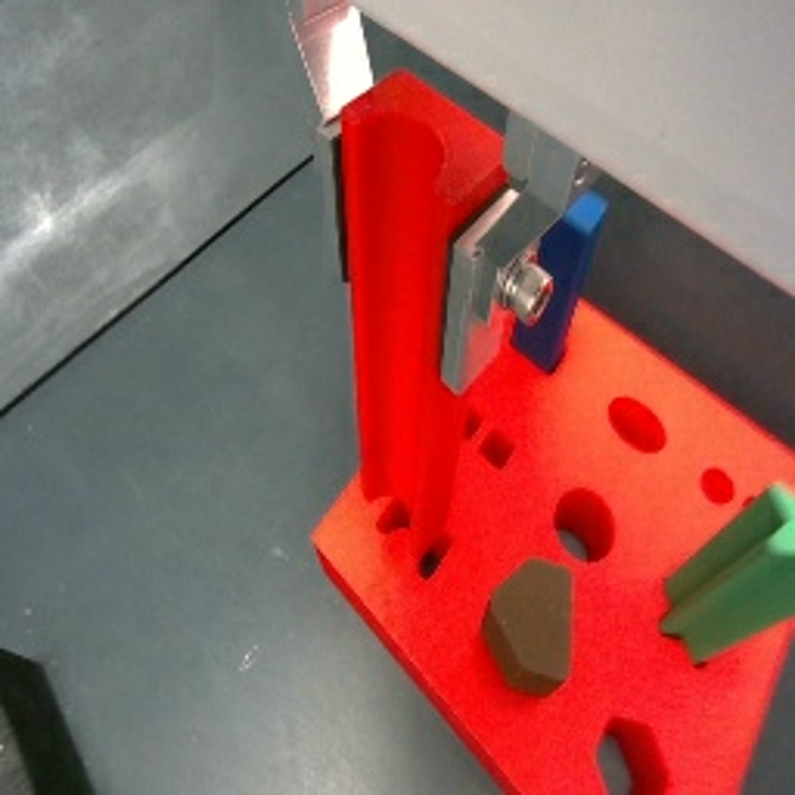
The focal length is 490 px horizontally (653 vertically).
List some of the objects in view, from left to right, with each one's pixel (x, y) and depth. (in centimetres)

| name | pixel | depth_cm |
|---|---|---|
| brown hexagonal peg | [526, 625] | 22.0 |
| red board with holes | [616, 467] | 30.5 |
| green plastic peg | [740, 585] | 20.5 |

